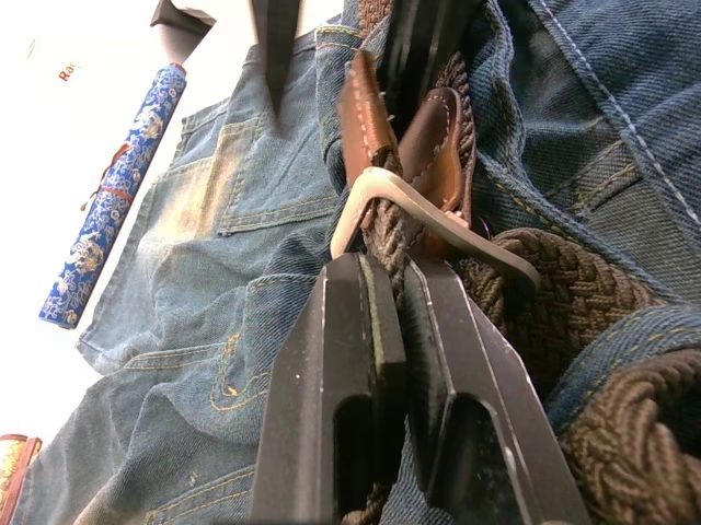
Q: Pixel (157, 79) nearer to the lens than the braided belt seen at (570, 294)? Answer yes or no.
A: no
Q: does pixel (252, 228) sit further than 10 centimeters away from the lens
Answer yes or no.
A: yes
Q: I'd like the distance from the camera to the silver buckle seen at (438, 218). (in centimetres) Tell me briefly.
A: Roughly 8.8 centimeters from the viewpoint.
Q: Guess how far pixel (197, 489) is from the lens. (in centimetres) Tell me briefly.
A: Maybe 19.9 centimeters.
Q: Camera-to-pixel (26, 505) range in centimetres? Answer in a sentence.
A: It's roughly 34.2 centimeters from the lens.
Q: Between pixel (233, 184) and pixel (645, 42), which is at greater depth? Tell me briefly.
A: Pixel (233, 184), by depth.
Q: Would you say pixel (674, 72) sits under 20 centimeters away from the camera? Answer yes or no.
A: yes
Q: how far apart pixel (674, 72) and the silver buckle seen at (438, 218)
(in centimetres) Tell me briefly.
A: Looks like 9.0 centimeters.
